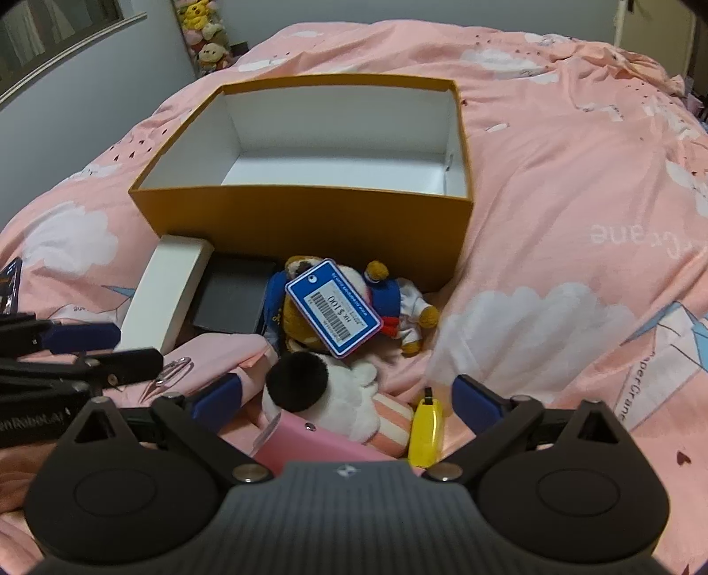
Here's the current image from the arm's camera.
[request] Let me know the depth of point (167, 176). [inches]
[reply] approximately 11.5 inches
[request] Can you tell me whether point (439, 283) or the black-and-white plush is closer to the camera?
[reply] the black-and-white plush
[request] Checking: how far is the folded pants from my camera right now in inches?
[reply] The camera can't see the folded pants from here.
